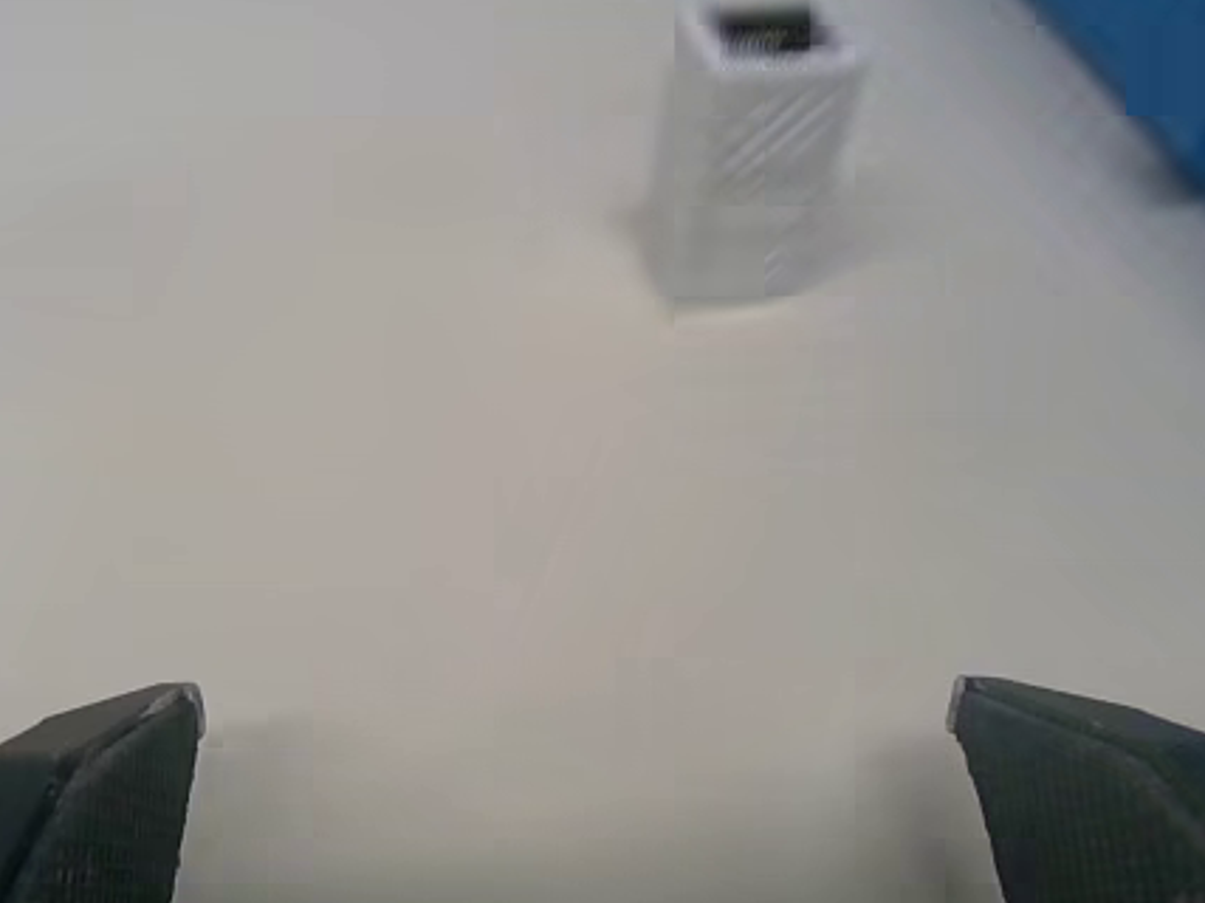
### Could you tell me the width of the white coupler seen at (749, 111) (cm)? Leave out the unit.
2.4

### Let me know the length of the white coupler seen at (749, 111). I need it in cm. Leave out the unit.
4.0

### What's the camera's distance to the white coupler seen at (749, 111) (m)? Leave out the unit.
0.140

